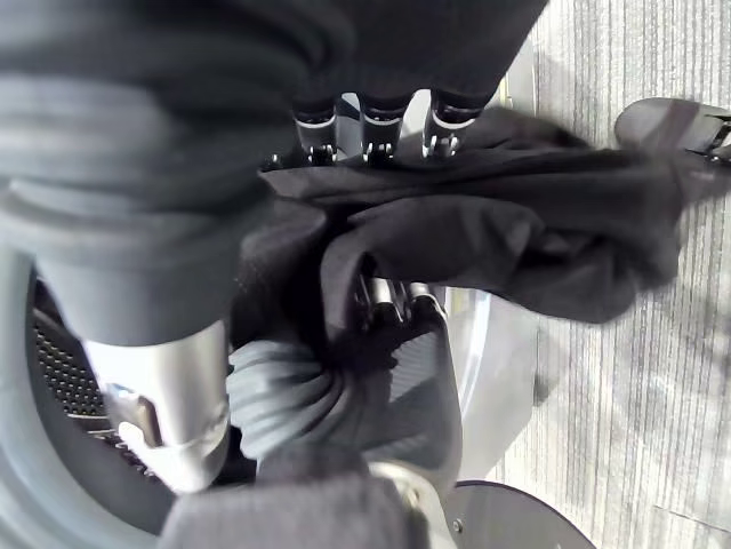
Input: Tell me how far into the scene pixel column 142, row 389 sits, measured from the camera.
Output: Somewhere near 8.4 cm.
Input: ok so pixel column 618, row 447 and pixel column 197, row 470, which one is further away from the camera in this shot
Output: Pixel column 618, row 447 sits farther back.
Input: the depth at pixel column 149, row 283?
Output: Pixel column 149, row 283 sits about 7.2 cm away.
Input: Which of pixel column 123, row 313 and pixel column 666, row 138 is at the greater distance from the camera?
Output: Pixel column 666, row 138.
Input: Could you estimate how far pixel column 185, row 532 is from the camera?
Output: Looks like 6.2 cm.
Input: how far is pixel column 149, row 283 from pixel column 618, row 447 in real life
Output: Looks like 68.8 cm.
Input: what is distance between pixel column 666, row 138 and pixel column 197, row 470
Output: Somewhere around 57.8 cm.
